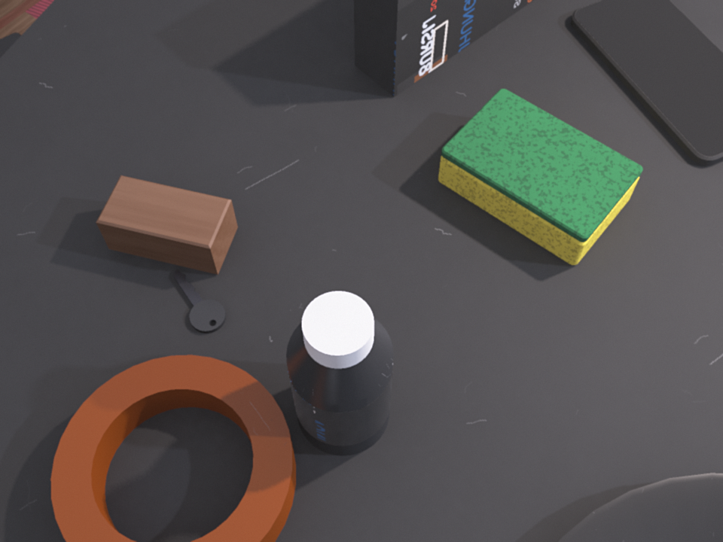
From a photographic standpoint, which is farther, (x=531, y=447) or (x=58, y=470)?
(x=531, y=447)

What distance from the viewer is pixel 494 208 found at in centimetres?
48.7

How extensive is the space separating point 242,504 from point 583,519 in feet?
0.52

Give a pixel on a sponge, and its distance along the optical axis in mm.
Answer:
[538,175], 472 mm

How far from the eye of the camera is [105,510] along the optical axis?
400 mm

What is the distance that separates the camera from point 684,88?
535 mm

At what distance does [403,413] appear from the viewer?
0.43 meters

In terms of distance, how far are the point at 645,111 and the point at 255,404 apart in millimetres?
315

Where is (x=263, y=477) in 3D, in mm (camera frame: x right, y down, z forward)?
(-46, 97, 390)

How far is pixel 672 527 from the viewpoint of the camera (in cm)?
38.9

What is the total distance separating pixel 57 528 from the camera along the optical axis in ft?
1.32

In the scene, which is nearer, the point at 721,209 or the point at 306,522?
the point at 306,522

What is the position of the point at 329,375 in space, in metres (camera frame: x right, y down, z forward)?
(-0.014, 0.044, 0.354)

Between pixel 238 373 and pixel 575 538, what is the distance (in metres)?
0.18

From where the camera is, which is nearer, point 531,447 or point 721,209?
point 531,447

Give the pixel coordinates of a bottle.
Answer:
[340, 374]

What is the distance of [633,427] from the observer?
0.43m

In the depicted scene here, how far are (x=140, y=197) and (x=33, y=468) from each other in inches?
6.05

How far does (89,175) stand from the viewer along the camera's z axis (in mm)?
512
